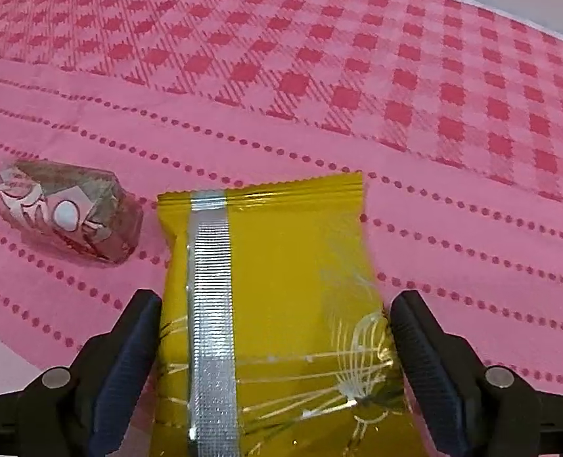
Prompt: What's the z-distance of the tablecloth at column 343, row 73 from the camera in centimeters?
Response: Its depth is about 18.3 centimeters.

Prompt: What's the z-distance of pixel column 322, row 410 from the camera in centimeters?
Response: Its depth is about 9.3 centimeters.

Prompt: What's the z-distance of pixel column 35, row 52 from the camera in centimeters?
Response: Its depth is about 19.9 centimeters.

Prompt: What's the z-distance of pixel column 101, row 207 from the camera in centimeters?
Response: Its depth is about 11.0 centimeters.

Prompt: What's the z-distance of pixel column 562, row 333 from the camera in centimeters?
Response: Its depth is about 11.9 centimeters.

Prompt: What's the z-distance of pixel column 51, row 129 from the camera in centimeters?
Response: Its depth is about 16.5 centimeters.

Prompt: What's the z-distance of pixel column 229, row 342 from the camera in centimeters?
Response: 10.1 centimeters or so.

